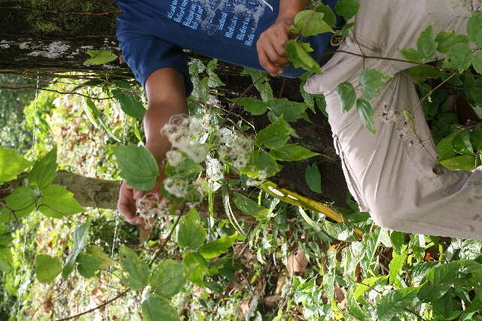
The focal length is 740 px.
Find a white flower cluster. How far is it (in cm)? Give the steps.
Pixel: (186, 137)
Opposite edges: (172, 116), (200, 162)
Apparent size = √((200 - 172)² + (162 - 116)²) = 54 px
Actual size ≈ 9.4 cm
Depth = focal length × actual size / apparent size = 740 × 9.4 / 54 = 128.8 cm
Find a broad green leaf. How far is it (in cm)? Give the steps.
Pixel: (77, 247)
Opposite edges: (63, 279), (89, 219)
Apparent size = √((89 - 63)² + (279 - 219)²) = 65 px
Actual size ≈ 11.7 cm
Depth = focal length × actual size / apparent size = 740 × 11.7 / 65 = 133.2 cm
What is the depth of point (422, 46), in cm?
147.2
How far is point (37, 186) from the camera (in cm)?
135.2
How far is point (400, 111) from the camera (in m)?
1.678
